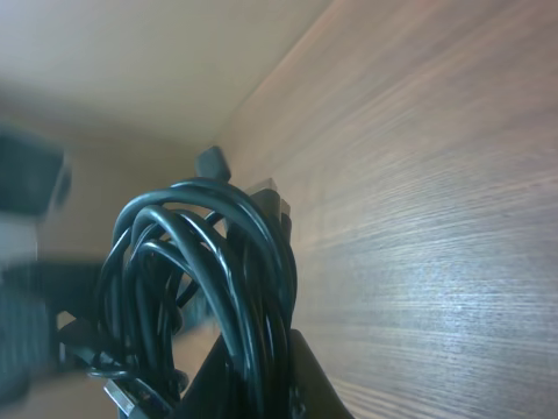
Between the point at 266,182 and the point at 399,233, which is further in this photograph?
the point at 266,182

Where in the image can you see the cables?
[207,279]

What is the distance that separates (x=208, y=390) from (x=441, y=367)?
23.0cm

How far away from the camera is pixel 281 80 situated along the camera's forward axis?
664mm

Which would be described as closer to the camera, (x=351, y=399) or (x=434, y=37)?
(x=351, y=399)

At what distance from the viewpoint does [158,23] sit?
0.663 metres

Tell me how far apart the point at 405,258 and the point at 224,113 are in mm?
681

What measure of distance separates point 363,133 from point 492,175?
0.163 m

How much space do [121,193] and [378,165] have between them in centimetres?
79.8

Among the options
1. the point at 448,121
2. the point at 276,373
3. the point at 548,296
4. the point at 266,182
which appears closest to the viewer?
the point at 276,373

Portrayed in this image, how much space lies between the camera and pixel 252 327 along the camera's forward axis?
3.19 inches

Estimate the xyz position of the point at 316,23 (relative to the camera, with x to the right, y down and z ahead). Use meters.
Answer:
(0.060, -0.295, 0.599)

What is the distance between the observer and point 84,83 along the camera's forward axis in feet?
2.762

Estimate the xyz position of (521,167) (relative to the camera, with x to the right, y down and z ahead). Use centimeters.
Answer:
(15.0, -2.6, 23.8)

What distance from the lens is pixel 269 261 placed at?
0.304 ft

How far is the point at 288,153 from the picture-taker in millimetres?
551

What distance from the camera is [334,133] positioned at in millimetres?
451

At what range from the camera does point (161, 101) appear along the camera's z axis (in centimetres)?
87.4
